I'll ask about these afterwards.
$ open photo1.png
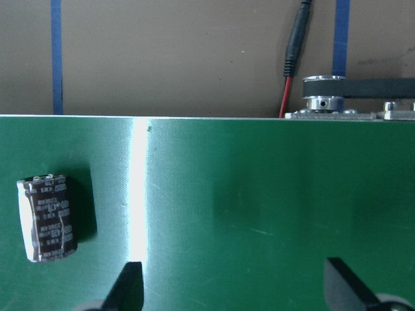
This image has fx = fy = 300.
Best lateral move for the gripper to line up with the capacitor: left.
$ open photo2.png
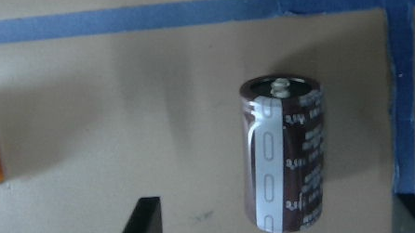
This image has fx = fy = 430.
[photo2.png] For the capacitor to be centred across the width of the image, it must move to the left.
